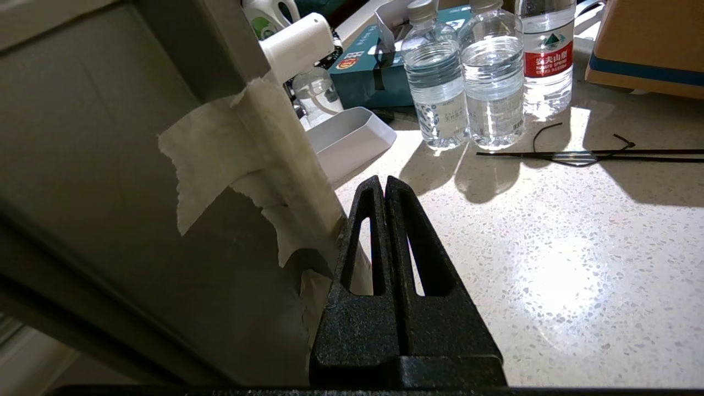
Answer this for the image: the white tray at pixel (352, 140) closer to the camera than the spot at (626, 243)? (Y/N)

N

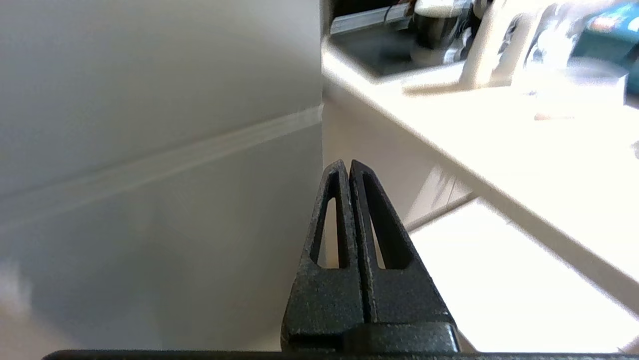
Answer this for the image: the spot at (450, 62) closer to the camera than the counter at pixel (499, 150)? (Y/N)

N

